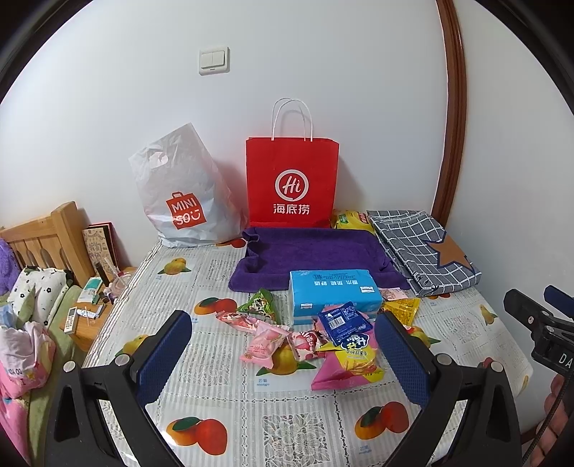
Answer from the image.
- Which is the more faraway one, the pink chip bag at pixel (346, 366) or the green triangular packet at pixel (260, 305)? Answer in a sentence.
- Looking at the pink chip bag at pixel (346, 366) and the green triangular packet at pixel (260, 305), the one further back is the green triangular packet.
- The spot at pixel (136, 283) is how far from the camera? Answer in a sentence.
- From the viewpoint of this photo, the spot at pixel (136, 283) is 0.430 metres away.
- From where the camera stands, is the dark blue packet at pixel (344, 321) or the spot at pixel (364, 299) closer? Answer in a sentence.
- Depth-wise, of the dark blue packet at pixel (344, 321) and the spot at pixel (364, 299), the nearer is the dark blue packet at pixel (344, 321).
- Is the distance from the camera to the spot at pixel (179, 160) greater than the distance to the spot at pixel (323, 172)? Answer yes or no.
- No
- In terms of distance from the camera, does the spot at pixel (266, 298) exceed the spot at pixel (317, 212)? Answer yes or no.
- No
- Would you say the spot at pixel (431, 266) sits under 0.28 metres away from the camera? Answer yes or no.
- No
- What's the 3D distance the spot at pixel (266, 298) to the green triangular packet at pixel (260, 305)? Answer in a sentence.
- Going straight from the spot at pixel (266, 298) to the green triangular packet at pixel (260, 305) covers 0.016 metres.
